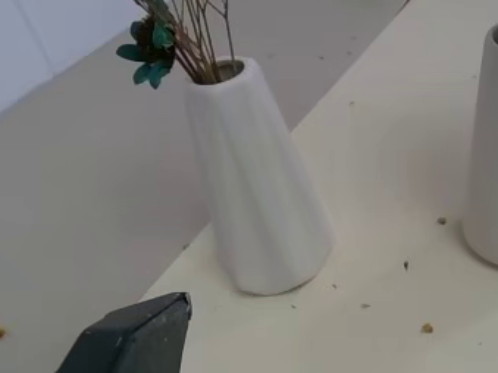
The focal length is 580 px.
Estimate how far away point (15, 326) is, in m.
0.42
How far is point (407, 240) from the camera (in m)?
0.41
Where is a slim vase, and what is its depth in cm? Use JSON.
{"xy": [272, 229], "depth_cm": 35.4}
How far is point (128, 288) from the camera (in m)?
0.43
